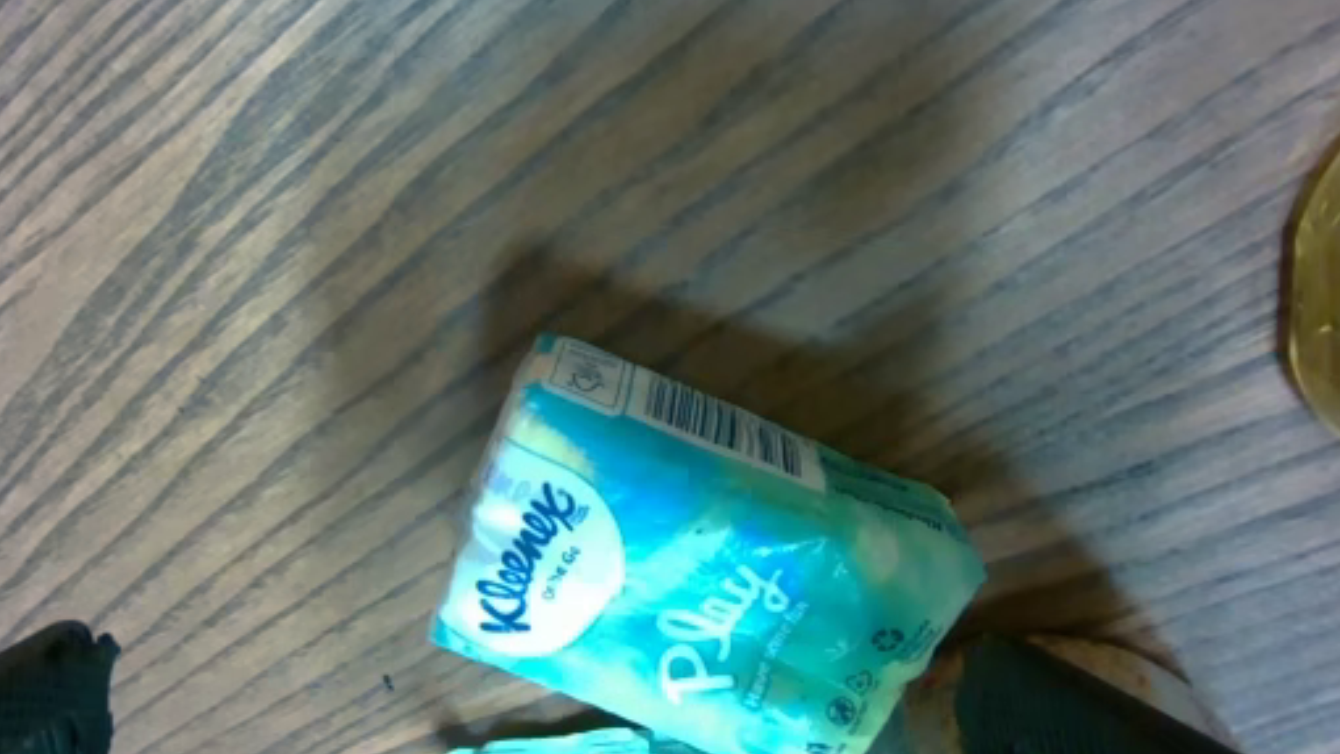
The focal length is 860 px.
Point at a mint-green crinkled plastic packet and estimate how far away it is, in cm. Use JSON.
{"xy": [710, 576], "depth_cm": 12.7}
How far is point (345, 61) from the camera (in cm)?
13.4
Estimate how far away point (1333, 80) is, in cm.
11.4
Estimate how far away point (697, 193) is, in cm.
13.3
